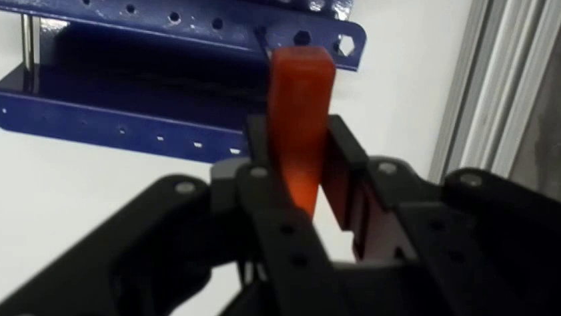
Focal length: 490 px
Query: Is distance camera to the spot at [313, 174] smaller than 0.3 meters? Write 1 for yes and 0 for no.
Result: 1
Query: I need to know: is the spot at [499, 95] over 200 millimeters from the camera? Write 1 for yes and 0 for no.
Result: 1
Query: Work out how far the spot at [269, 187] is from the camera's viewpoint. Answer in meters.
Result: 0.123 meters.
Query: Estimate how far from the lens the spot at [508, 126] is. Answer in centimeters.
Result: 36.8 centimeters.
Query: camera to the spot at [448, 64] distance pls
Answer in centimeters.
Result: 37.4 centimeters.
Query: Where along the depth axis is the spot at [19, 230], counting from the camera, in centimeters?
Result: 39.6 centimeters.
